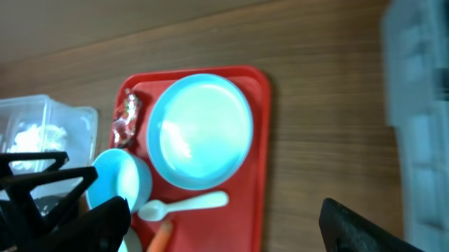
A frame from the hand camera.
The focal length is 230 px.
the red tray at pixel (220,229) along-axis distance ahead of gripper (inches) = 6.7
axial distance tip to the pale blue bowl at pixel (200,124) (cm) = 27.2
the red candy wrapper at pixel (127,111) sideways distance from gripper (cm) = left: 18.0
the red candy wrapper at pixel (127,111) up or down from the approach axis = down
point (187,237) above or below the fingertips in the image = below
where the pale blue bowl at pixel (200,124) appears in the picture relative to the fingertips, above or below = above
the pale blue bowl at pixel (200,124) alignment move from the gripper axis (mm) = left: 38, down: 85
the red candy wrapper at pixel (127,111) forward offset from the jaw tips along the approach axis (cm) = 32.5
